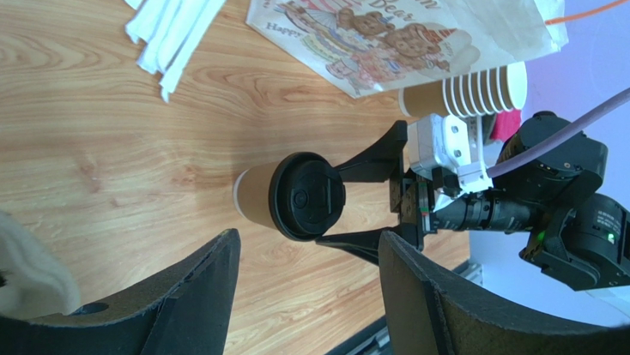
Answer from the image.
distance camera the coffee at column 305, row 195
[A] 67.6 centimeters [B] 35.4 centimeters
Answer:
B
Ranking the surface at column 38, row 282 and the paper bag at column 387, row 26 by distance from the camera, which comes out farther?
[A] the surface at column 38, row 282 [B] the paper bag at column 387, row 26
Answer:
B
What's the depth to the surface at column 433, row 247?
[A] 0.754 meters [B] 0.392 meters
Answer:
A
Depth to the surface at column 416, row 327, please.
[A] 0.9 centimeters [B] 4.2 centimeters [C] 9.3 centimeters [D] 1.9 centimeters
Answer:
C
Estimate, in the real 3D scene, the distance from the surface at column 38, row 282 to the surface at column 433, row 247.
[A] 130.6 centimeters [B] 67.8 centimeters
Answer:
B
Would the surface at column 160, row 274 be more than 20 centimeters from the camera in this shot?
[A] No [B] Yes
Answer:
A
